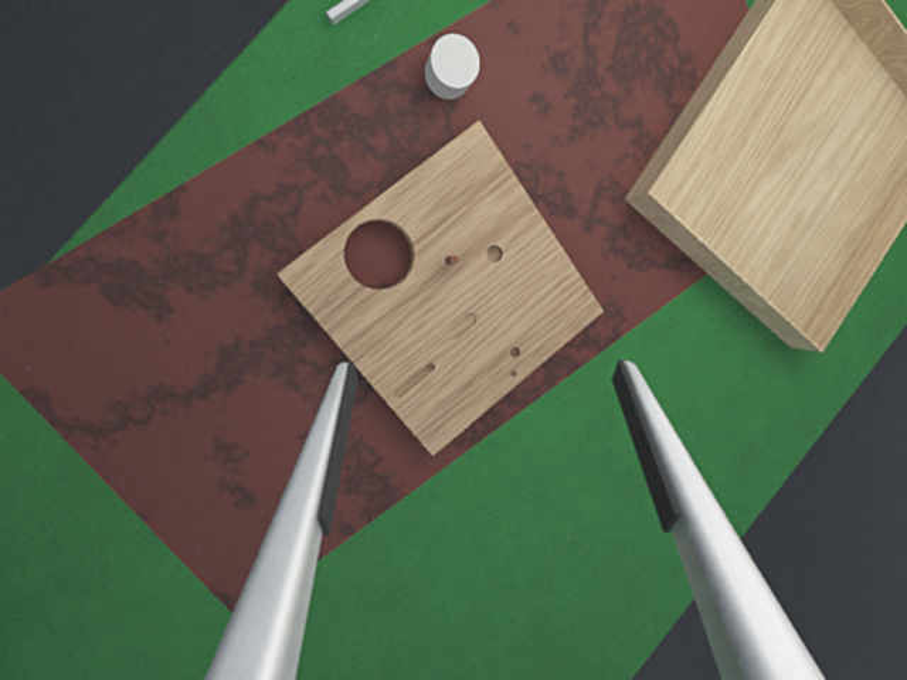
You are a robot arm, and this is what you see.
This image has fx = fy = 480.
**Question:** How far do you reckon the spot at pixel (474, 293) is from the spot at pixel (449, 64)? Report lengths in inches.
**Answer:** roughly 6.5 inches

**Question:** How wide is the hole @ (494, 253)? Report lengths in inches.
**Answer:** roughly 0.5 inches

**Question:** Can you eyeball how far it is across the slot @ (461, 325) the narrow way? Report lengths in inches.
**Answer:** roughly 0.4 inches

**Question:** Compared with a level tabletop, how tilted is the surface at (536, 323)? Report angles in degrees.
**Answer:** roughly 0°

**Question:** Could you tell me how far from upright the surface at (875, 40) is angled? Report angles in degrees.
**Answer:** roughly 0°

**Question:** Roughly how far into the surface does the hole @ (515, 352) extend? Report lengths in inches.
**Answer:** roughly 0.2 inches

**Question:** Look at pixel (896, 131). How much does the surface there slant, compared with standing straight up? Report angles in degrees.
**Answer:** roughly 90°

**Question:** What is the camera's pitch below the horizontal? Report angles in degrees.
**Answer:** roughly 74°

